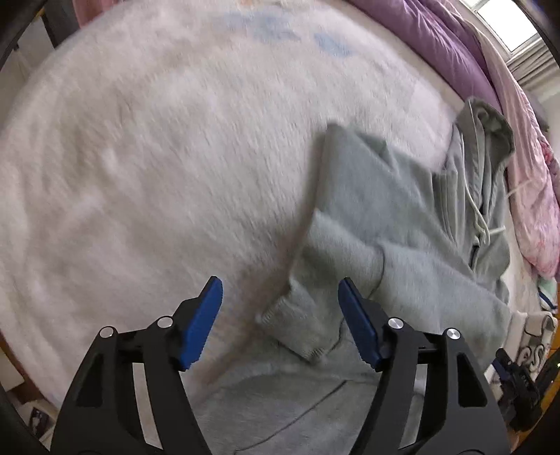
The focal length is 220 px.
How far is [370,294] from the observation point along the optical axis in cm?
14.8

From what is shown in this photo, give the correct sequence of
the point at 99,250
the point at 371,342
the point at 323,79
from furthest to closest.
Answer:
the point at 323,79, the point at 99,250, the point at 371,342

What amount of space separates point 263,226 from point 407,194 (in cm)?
14.0

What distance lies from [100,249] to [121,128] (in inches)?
4.00

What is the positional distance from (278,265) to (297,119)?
0.127 meters

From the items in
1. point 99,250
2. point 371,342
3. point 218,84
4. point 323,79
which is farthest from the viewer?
point 323,79

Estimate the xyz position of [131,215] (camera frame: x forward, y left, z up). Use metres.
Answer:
(0.131, 0.108, 0.007)

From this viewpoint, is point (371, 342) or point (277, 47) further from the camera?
point (277, 47)

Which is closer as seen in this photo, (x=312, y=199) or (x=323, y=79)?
(x=312, y=199)

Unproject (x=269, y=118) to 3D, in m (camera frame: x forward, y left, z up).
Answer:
(0.170, 0.008, 0.091)

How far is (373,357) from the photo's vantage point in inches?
2.44

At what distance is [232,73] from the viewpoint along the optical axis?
16.9 cm

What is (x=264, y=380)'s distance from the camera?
13.4 cm

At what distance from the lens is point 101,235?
122 millimetres

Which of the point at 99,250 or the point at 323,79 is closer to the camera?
the point at 99,250

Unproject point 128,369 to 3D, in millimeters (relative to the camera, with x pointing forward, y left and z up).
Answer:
(55, 60, -58)

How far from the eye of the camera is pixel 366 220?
0.165m

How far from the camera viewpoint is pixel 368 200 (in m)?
0.167

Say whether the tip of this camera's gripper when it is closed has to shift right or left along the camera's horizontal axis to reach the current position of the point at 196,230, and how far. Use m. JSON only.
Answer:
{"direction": "left", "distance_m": 0.057}

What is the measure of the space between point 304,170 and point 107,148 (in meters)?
0.168

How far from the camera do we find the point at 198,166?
0.487 feet

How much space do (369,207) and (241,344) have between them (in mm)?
148

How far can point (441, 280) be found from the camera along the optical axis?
0.572 feet

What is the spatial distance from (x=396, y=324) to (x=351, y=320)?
0.025 meters

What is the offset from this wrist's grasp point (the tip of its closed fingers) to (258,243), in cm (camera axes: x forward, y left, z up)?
(2.2, 1.4, 2.1)

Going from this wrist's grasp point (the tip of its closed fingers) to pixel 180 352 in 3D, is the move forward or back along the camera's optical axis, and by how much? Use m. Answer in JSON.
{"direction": "back", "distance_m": 0.070}

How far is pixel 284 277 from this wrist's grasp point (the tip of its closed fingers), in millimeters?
22
